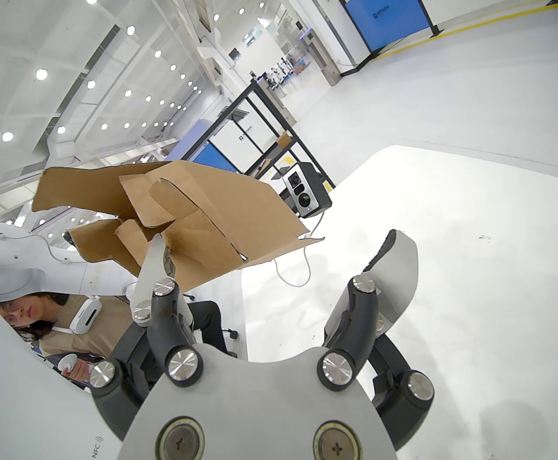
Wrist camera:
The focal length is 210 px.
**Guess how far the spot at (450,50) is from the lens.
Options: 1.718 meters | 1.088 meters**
1.718 meters

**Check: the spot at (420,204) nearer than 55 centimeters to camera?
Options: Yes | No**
Yes

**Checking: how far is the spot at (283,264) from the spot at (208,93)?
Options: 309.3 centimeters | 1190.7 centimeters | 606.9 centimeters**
606.9 centimeters

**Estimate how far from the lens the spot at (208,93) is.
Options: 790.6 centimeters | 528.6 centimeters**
528.6 centimeters

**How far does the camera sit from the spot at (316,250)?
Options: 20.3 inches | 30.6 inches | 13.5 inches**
20.3 inches

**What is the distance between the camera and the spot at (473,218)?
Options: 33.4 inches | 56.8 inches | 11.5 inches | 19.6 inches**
11.5 inches

